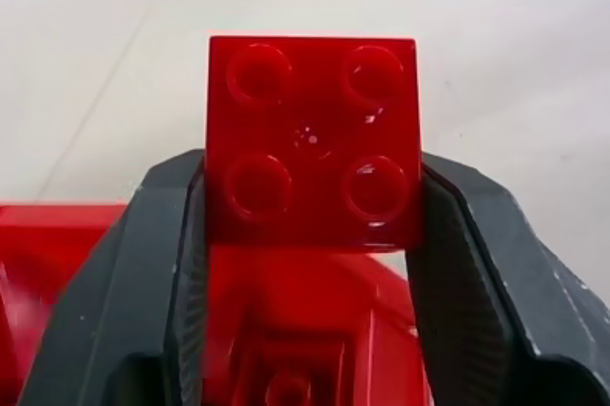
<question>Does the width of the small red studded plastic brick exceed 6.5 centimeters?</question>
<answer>no</answer>
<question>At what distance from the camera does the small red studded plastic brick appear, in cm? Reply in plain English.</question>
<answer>Maybe 9.2 centimeters.</answer>
